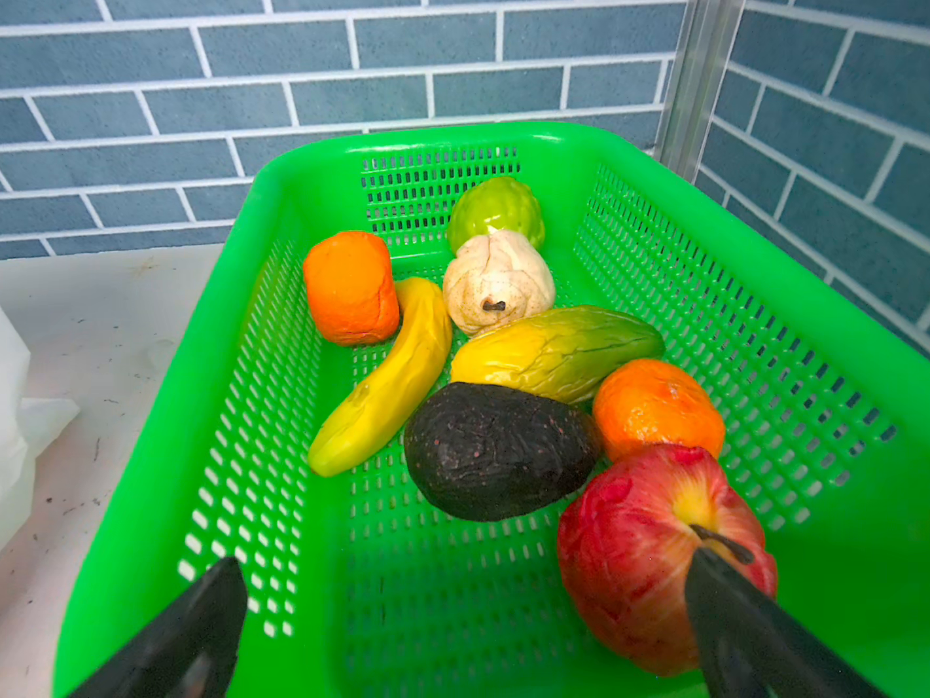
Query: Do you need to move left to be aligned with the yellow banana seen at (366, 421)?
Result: yes
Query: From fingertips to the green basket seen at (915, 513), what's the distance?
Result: 0.159 m
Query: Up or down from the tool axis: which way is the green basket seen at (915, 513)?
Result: down
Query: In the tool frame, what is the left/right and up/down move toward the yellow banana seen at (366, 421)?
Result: left by 0.044 m / down by 0.057 m
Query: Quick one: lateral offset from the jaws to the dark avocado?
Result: right by 0.020 m
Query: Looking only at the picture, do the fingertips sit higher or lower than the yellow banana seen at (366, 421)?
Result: lower
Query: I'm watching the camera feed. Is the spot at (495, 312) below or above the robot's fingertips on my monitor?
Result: above
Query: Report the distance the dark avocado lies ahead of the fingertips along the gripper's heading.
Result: 0.080 m
